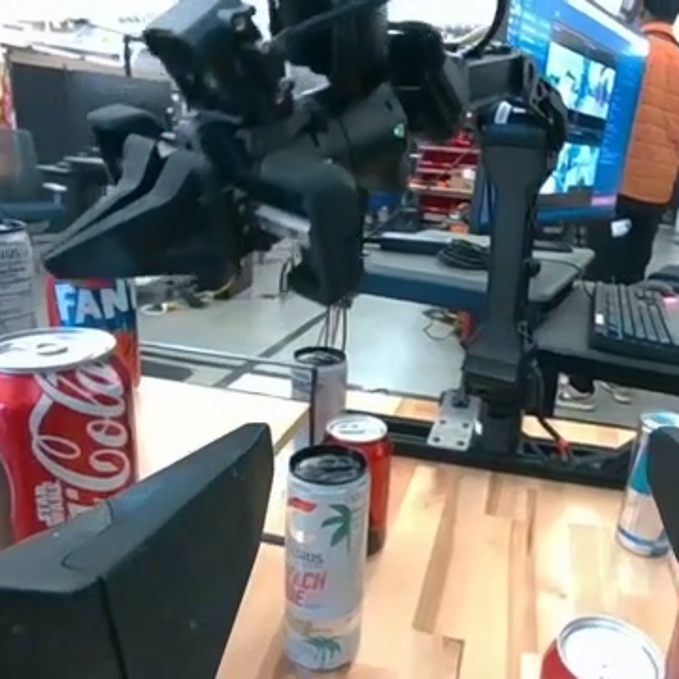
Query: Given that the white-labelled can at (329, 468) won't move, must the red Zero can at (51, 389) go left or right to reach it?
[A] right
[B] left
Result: A
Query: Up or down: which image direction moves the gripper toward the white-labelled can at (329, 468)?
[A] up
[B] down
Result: B
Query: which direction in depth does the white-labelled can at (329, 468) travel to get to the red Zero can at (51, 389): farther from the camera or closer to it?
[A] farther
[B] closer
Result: B
